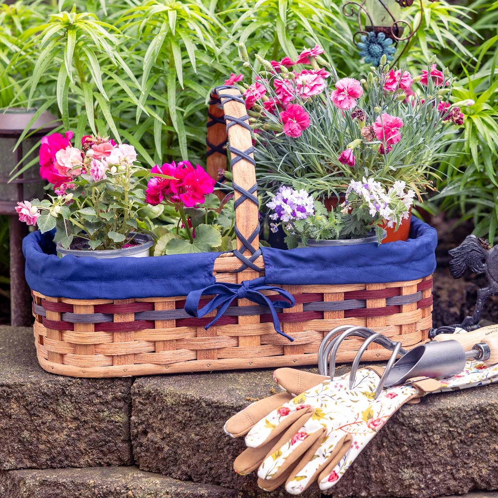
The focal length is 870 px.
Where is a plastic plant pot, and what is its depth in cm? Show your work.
Position in the image: (112, 253)
Edge pixels: (59, 254), (152, 244)
Apparent size = sqrt((152 - 59)^2 + (254 - 244)^2) = 94 px
True size ≈ 10.4 cm
Distance = focal length * true size / apparent size = 870 * 10.4 / 94 = 96.3 cm
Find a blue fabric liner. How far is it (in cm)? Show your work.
Position in the image: (201, 268)
Edge pixels: (25, 274), (435, 259)
Apparent size = sqrt((435 - 25)^2 + (274 - 259)^2) = 410 px
True size ≈ 44.4 cm
Distance = focal length * true size / apparent size = 870 * 44.4 / 410 = 94.2 cm
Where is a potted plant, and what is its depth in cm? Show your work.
Position in the image: (350, 127)
Edge pixels: (250, 119), (455, 133)
Apparent size = sqrt((455 - 250)^2 + (133 - 119)^2) = 205 px
True size ≈ 24.3 cm
Distance = focal length * true size / apparent size = 870 * 24.3 / 205 = 103.1 cm
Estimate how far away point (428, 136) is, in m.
1.027
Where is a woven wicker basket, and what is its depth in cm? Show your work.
Position in the image: (239, 325)
Edge pixels: (36, 331), (430, 277)
Apparent size = sqrt((430 - 36)^2 + (331 - 277)^2) = 398 px
True size ≈ 44.1 cm
Distance = focal length * true size / apparent size = 870 * 44.1 / 398 = 96.4 cm
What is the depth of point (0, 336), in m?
1.124
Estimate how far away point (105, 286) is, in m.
0.927
